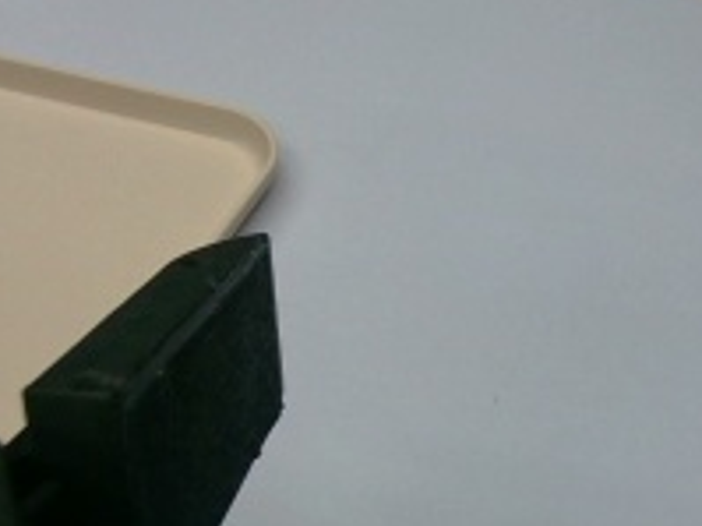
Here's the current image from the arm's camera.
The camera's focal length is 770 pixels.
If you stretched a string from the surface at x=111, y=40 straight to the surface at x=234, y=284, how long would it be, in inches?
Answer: 13.2 inches.
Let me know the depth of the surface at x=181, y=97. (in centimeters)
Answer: 33.2 centimeters.
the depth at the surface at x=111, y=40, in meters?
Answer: 0.391 meters.
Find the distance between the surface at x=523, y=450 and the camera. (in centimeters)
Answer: 22.1 centimeters.
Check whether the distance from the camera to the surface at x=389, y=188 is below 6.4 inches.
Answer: No.
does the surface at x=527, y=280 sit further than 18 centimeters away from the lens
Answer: Yes.
